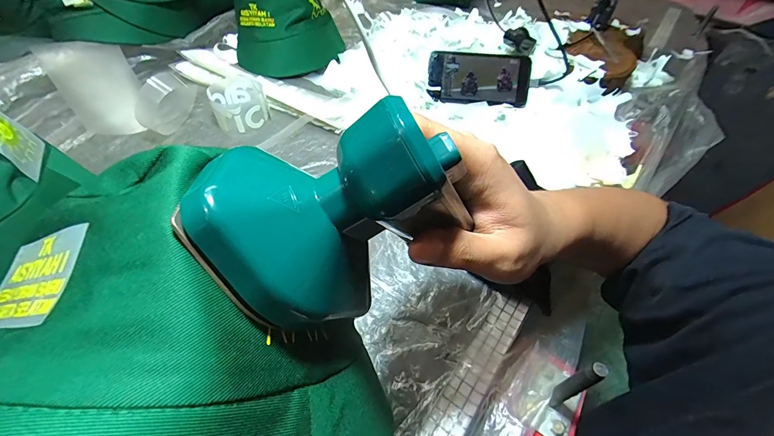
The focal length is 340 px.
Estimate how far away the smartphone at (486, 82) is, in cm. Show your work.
Edge pixels: (428, 77), (529, 83)
Real span across the line of sight ≈ 16.4 cm
Span in the image = √((529 − 428)² + (83 − 77)²) = 101 px
Depth = focal length × real span ÷ span in the image = 340 × 16.4 ÷ 101 = 55.2 cm
